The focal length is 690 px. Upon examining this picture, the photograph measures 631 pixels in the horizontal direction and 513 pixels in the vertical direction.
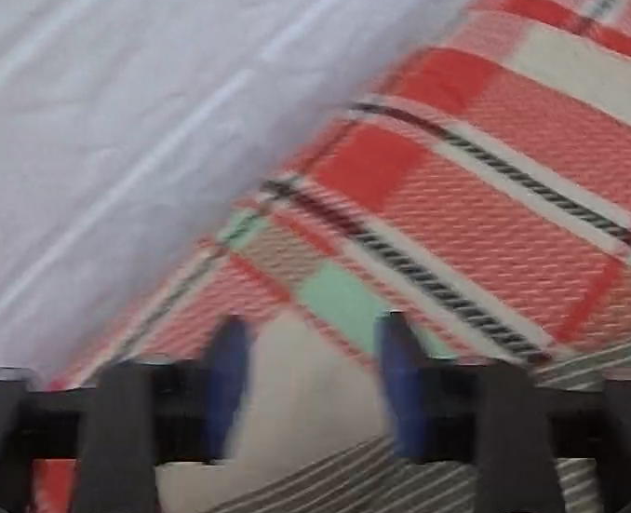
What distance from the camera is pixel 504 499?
70mm

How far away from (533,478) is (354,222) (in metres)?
0.182

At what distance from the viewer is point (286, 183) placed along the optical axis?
10.78 inches

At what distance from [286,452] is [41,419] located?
0.439 ft

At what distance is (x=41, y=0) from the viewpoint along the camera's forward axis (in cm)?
21.5

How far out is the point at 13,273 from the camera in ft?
0.871

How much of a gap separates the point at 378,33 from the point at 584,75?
0.124 meters

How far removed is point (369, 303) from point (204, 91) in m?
0.120

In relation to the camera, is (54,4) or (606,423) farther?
(54,4)

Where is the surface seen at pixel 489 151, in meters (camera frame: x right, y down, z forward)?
(0.064, -0.038, 0.248)

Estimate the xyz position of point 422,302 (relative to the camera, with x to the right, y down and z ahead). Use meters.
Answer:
(0.035, 0.015, 0.226)

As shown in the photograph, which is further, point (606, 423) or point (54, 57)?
point (54, 57)

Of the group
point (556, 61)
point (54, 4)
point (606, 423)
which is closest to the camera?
point (606, 423)

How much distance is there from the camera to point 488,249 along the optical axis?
22.8 centimetres

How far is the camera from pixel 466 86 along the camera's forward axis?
26.8cm

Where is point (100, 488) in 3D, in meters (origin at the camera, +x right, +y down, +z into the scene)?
(-0.024, 0.026, 0.072)

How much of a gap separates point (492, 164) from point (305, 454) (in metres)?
0.121

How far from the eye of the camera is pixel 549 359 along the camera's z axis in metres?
0.203

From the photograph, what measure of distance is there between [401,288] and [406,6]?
0.592ft

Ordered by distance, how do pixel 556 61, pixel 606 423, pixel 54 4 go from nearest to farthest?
pixel 606 423
pixel 54 4
pixel 556 61

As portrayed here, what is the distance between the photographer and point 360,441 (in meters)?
0.208

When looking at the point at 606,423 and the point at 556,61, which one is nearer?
the point at 606,423

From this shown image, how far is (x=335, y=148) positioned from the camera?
27.5 cm
